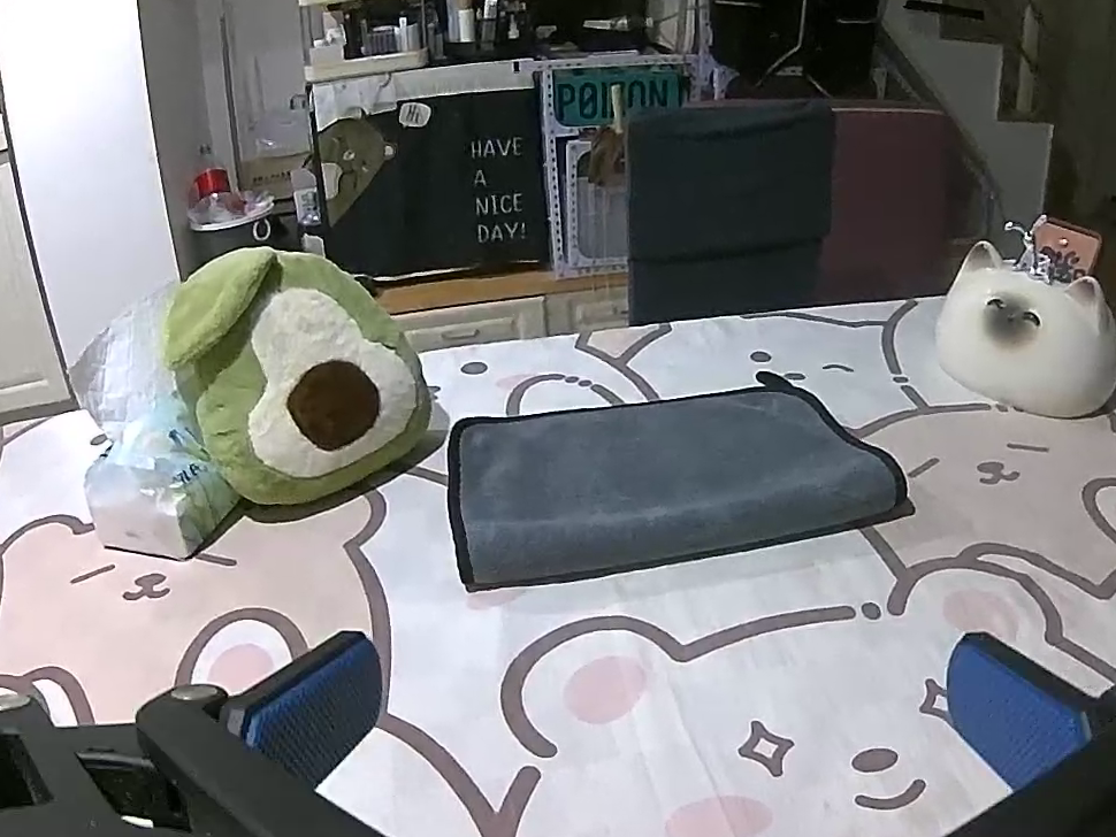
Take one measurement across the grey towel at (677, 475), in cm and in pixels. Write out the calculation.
Physical span ≈ 29.9 cm
Opposite edges: (448, 511), (872, 446)
Span in the image = √((872 - 448)² + (511 - 446)²) = 429 px
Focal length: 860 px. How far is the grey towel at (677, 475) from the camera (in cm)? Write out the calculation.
Distance from the camera = focal length × physical span / span in the image = 860 × 29.9 / 429 = 59.9 cm
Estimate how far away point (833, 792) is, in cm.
38.9
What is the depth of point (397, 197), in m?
2.183
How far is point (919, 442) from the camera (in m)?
0.662
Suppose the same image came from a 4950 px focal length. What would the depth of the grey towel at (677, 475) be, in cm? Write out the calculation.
Distance from the camera = focal length × physical span / span in the image = 4950 × 29.9 / 429 = 345.0 cm
